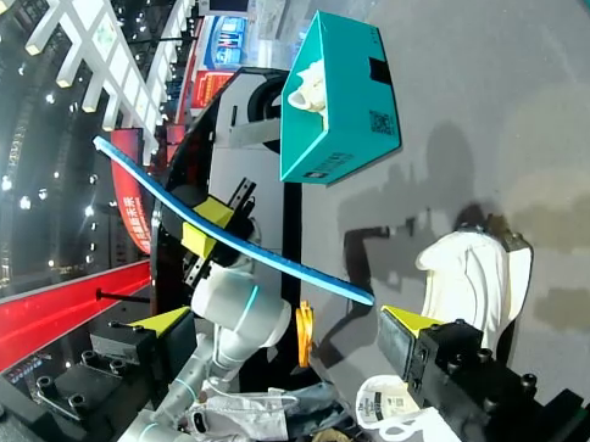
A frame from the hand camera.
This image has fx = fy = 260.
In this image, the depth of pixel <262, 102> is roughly 271.7 centimetres.
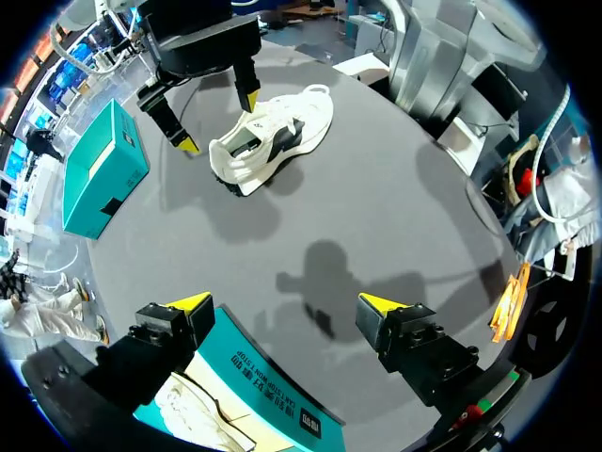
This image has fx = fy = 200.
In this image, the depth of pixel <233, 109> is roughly 43.7 centimetres.
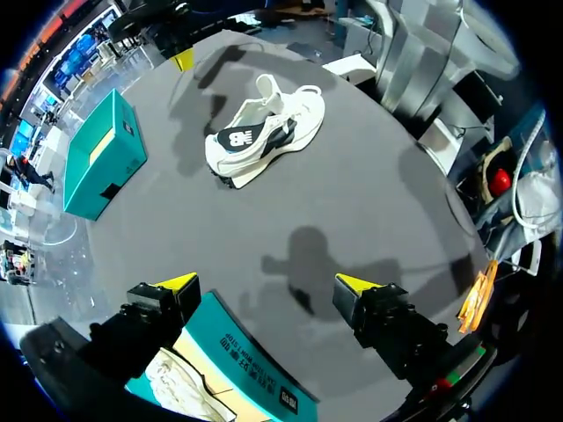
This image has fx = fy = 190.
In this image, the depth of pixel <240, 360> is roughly 22.1 centimetres.
